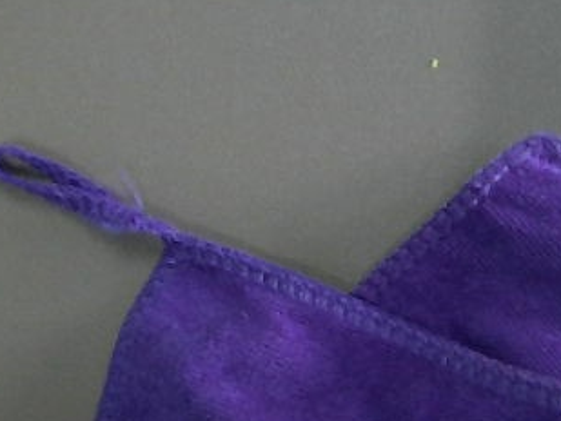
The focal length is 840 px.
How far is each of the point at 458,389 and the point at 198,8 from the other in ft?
0.362

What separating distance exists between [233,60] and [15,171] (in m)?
0.060

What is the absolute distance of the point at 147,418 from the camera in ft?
0.668

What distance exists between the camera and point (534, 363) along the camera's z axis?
18.0 centimetres

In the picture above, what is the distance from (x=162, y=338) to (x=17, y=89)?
0.071 metres

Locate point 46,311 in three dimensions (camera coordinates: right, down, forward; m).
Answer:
(-0.057, 0.025, 0.213)

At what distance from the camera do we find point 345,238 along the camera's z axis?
0.666ft

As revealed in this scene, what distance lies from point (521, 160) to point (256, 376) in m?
0.079

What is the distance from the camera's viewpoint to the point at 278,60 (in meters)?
0.209

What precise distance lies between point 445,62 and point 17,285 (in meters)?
0.118

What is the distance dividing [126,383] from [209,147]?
61 millimetres

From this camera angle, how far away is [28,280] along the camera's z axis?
215 millimetres

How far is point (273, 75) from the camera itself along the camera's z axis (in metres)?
0.209

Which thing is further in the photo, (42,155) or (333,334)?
(42,155)

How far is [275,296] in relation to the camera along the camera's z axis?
0.198 metres

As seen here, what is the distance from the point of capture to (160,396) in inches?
7.98

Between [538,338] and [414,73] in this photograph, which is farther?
[414,73]

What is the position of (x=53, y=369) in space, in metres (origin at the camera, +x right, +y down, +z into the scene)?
(-0.056, 0.039, 0.212)

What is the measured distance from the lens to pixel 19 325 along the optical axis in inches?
8.43

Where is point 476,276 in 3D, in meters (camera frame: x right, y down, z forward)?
(0.044, 0.015, 0.187)

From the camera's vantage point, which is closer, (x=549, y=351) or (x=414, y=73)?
(x=549, y=351)
